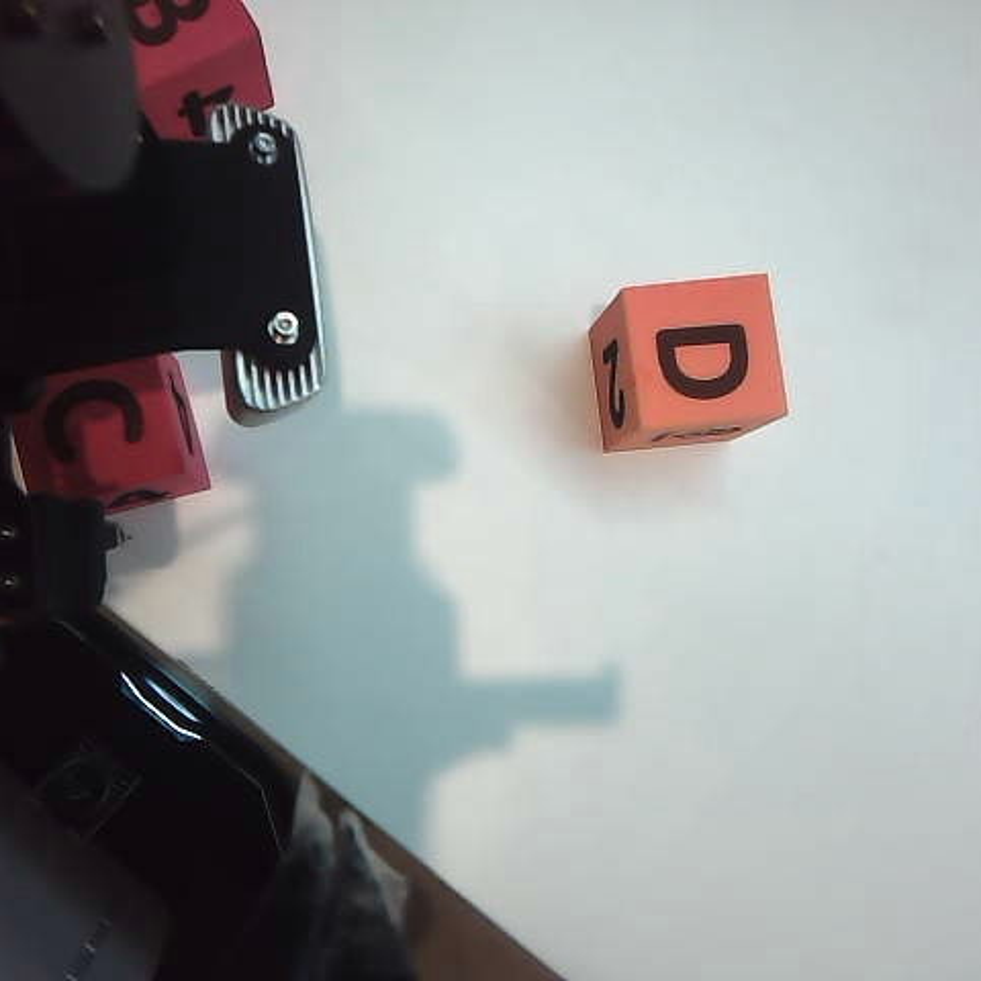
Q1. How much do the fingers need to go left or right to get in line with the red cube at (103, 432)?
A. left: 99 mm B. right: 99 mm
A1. A. left: 99 mm

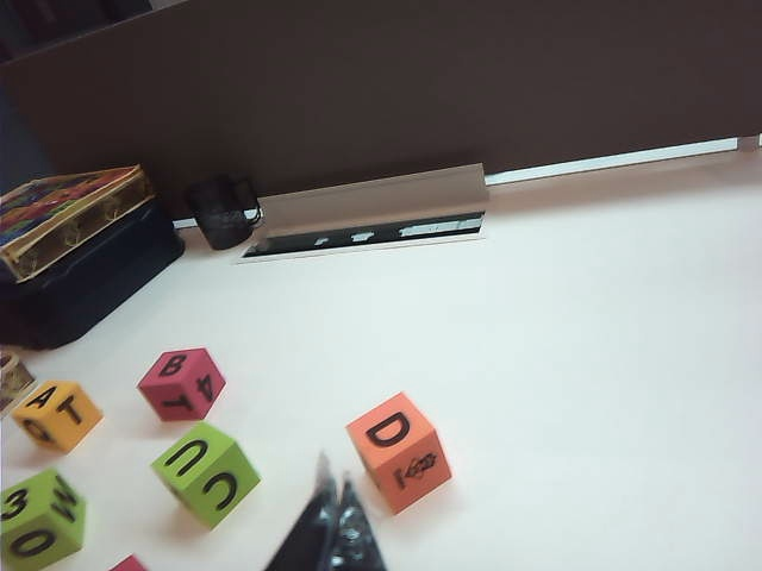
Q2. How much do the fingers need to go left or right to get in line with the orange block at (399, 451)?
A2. Right: 13 mm

